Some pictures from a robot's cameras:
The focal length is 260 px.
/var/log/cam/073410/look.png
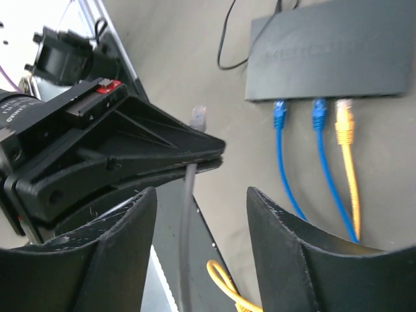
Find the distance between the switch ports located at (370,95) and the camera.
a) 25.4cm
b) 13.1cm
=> a
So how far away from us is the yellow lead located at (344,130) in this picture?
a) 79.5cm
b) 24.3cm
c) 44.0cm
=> b
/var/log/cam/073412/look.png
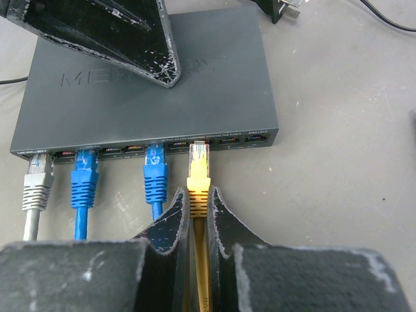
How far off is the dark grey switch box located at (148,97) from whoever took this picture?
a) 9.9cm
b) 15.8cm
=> b
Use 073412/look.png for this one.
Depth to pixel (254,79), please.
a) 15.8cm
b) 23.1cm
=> a
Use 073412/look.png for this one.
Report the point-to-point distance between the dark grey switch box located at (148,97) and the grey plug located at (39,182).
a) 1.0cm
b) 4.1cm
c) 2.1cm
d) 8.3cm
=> d
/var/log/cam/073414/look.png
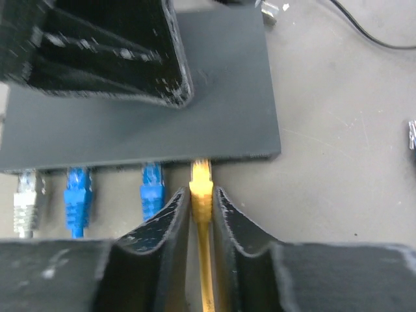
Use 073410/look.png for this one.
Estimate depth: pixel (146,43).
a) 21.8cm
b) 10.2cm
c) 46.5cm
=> c
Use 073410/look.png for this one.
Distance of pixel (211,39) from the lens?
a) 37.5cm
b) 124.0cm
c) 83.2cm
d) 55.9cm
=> a
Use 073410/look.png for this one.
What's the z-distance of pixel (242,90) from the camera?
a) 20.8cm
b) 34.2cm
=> b
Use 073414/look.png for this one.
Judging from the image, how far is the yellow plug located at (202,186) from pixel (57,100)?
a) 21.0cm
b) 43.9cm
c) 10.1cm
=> c
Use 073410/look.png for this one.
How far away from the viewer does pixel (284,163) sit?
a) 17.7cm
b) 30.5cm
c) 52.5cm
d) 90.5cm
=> b
